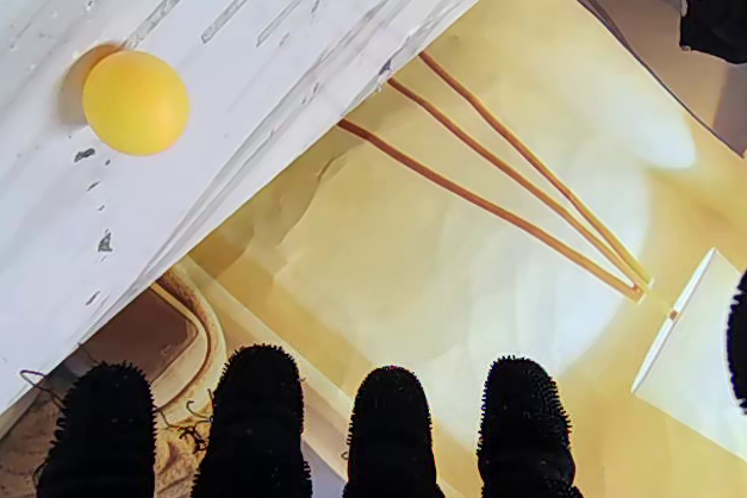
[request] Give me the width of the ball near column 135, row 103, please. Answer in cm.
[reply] Somewhere near 4.0 centimeters.
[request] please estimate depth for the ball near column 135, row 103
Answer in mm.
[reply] The depth is 245 millimeters.
